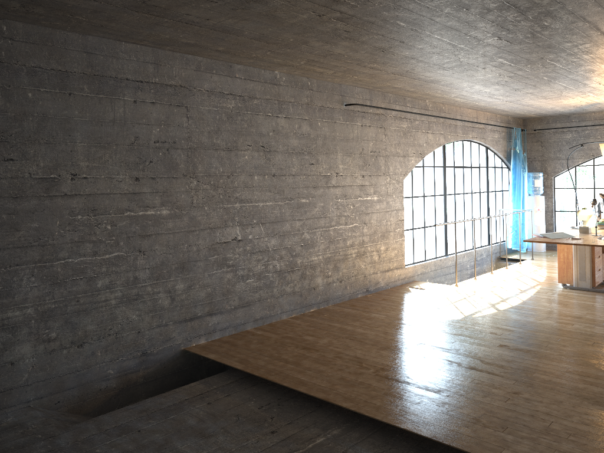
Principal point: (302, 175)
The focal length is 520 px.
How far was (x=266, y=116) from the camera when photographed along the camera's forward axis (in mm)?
5174

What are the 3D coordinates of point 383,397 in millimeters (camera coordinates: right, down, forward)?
(523, 1427, 3356)

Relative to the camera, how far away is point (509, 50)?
4.58 m

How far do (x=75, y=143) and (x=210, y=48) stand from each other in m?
1.32

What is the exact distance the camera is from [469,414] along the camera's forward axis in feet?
10.1

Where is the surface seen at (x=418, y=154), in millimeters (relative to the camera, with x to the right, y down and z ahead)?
(1627, -303, 7271)

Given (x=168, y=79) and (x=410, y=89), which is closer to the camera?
(x=168, y=79)

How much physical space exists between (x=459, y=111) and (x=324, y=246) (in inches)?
148

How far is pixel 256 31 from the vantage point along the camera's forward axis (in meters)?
3.86

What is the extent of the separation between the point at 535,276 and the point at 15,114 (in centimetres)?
669

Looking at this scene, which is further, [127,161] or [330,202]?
[330,202]

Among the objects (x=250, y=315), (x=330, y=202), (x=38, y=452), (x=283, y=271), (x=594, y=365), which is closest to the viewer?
(x=38, y=452)

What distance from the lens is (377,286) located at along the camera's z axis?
6495 mm

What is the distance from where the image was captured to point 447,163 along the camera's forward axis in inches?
1379

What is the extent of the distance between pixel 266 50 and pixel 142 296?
2267 mm

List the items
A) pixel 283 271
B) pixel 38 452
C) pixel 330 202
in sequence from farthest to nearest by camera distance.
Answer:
pixel 330 202 → pixel 283 271 → pixel 38 452

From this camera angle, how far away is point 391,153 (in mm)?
6778

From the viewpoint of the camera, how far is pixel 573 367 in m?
3.82

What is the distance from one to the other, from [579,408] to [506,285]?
12.1 ft

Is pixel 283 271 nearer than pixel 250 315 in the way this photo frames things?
No

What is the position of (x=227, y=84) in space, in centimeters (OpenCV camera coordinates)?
(-69, -85, 482)

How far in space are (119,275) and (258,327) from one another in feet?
5.15

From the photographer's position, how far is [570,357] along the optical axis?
4.03 m
